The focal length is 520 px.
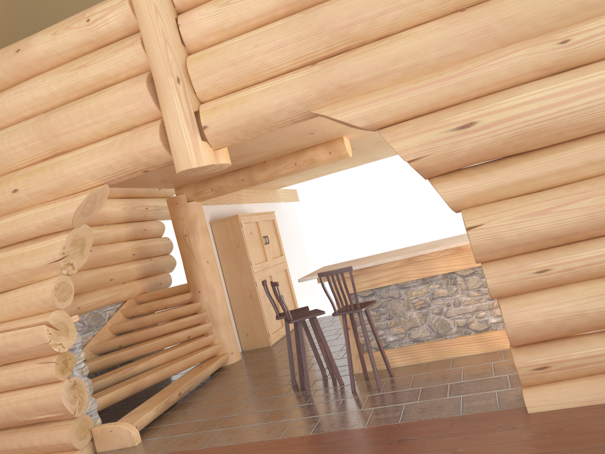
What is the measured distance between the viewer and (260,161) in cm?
816

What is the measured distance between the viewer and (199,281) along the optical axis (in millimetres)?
8625

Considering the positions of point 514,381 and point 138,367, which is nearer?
point 514,381

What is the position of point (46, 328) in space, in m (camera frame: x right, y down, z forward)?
(-2.68, 1.07, 5.49)

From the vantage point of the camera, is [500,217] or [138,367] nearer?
[500,217]

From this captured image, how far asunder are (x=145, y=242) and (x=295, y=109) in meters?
5.85

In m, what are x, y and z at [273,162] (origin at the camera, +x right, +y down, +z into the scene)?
(-0.45, -1.01, 8.20)

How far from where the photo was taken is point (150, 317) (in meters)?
8.41

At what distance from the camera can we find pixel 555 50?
393cm

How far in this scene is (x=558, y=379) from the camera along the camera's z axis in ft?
13.3

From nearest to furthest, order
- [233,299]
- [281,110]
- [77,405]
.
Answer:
[281,110]
[77,405]
[233,299]

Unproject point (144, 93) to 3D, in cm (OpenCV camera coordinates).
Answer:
(-150, -127, 498)

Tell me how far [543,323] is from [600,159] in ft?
4.28

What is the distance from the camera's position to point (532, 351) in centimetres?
412

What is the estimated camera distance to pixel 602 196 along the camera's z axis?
385 centimetres

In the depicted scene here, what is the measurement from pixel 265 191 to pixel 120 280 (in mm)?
4708

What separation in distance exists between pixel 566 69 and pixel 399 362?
357 centimetres

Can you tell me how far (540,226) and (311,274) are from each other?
308cm

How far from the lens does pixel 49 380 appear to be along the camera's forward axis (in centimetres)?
554

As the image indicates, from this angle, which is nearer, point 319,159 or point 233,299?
point 319,159

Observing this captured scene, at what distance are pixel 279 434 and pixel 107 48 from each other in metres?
4.10

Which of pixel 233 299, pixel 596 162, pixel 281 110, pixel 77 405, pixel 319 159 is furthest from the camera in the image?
pixel 233 299

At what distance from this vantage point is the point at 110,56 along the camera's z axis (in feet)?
16.8
